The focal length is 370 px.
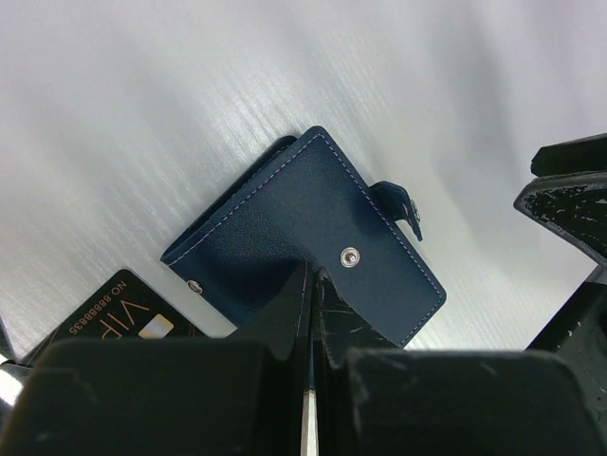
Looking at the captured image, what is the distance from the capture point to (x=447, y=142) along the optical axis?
191 mm

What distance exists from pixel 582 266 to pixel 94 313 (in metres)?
0.293

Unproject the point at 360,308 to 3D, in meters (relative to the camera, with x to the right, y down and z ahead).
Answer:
(0.023, 0.035, 0.165)

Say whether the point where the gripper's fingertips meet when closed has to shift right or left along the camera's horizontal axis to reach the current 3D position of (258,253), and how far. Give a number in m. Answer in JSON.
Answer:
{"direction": "left", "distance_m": 0.020}

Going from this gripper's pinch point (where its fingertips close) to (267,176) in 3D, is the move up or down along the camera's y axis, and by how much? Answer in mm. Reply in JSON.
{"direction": "up", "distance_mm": 39}

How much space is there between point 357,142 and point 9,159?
131 millimetres

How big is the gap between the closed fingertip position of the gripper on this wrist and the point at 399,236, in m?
0.046

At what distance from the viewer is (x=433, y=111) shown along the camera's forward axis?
0.608 feet

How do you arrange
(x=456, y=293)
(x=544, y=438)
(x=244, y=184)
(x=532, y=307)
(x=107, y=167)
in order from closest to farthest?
(x=544, y=438), (x=107, y=167), (x=244, y=184), (x=456, y=293), (x=532, y=307)

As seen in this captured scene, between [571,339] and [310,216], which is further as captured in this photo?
[571,339]

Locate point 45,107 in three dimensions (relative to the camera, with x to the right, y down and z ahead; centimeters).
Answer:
(-8.7, -4.0, 12.2)

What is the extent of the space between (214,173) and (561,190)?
13.1 centimetres

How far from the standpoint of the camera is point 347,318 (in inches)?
3.59

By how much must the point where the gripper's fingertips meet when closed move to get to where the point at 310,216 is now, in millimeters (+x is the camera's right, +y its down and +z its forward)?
(0, -24, 0)

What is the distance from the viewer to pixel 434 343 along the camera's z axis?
0.206 m

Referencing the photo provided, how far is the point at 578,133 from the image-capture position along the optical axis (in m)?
0.232

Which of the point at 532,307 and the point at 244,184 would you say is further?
the point at 532,307

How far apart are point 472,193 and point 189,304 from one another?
0.514 ft

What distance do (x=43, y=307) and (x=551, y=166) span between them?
8.49 inches

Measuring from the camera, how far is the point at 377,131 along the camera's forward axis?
0.570 ft

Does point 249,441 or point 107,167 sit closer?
point 249,441

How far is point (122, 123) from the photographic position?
0.131 m

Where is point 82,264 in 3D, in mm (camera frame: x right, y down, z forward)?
(-81, 13, 132)

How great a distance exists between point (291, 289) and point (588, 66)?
244 millimetres

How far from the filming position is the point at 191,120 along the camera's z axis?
5.53 inches

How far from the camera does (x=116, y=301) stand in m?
0.137

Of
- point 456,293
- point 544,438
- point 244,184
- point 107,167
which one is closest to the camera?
point 544,438
